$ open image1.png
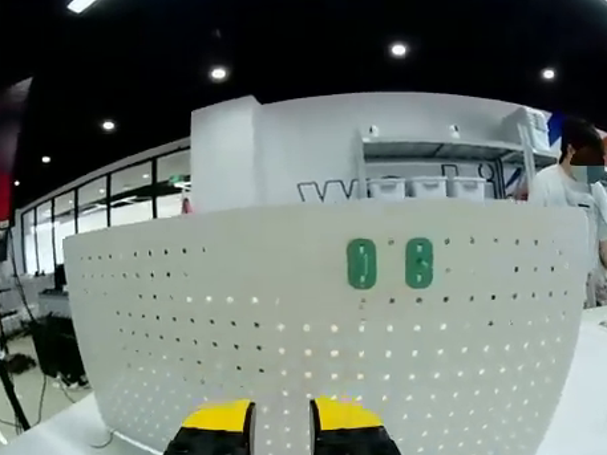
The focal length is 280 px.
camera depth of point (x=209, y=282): 0.27 metres
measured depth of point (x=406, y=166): 2.53 metres
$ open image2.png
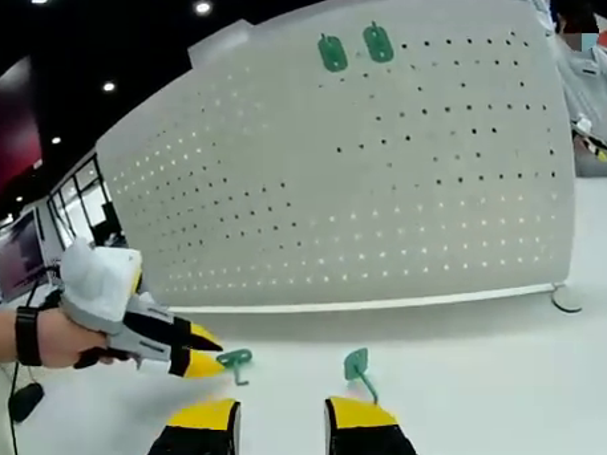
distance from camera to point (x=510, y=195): 0.26 metres
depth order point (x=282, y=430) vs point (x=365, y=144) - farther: point (x=365, y=144)
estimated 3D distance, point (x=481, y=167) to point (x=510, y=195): 0.05 metres
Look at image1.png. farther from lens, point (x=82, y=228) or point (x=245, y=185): point (x=82, y=228)
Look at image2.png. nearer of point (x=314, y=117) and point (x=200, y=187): point (x=314, y=117)
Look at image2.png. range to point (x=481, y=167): 0.26 metres
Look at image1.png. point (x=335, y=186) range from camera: 2.67 metres
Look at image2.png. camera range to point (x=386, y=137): 0.28 metres
